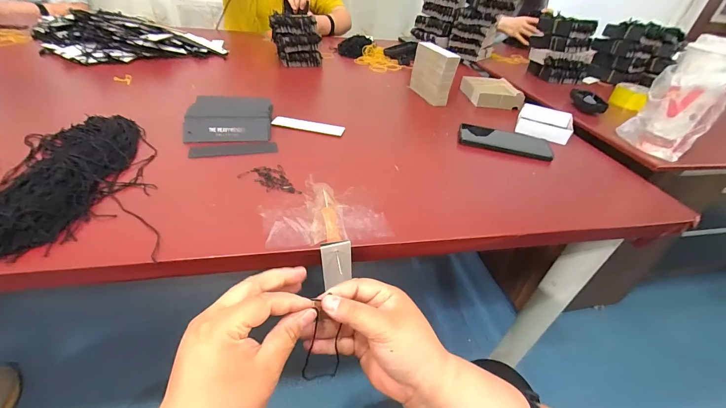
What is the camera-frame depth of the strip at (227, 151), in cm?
50.6
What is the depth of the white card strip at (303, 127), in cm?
58.4
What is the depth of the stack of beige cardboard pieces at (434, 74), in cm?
73.9
